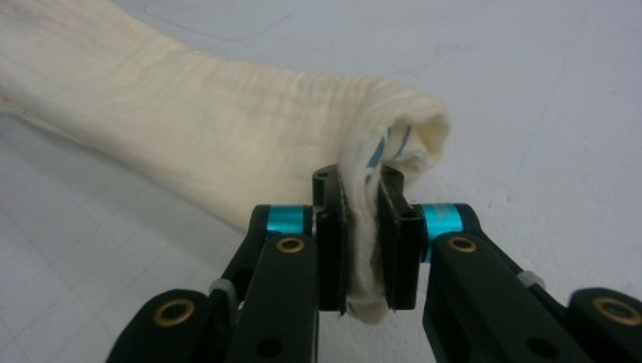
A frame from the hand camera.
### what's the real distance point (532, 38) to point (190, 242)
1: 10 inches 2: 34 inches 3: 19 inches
1

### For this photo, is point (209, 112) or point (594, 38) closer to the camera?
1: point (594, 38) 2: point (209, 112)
2

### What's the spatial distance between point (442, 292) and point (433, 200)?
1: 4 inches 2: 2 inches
1

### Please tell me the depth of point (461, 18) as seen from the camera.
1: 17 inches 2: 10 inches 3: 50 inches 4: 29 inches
2

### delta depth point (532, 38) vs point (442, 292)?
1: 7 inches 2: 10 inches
1

